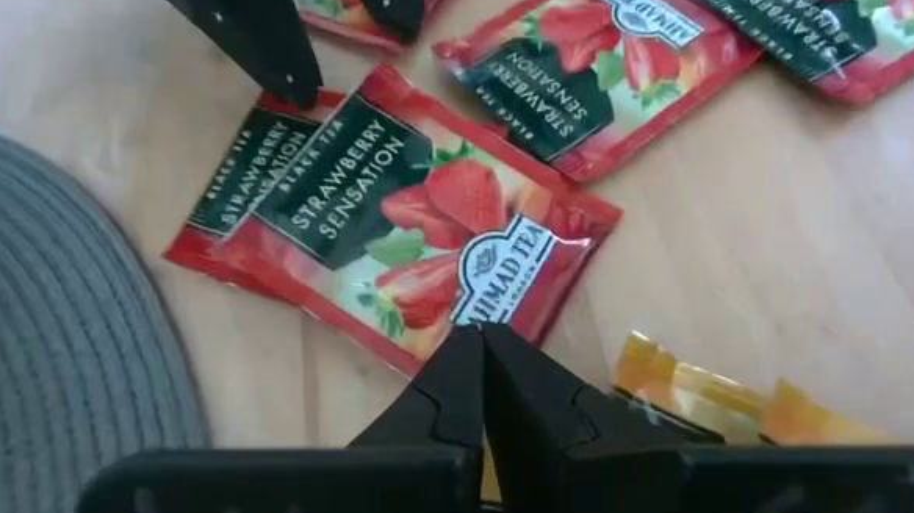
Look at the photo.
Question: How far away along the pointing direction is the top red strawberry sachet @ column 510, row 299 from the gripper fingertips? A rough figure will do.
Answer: around 1 centimetre

